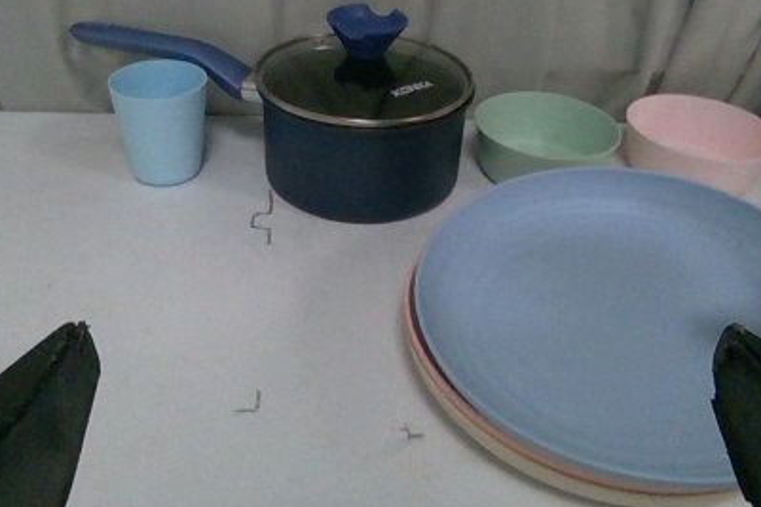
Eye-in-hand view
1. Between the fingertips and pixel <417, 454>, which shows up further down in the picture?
pixel <417, 454>
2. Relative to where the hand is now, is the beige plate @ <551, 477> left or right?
right
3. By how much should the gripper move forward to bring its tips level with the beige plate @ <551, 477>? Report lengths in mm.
161 mm
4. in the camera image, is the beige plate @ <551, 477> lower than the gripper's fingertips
yes
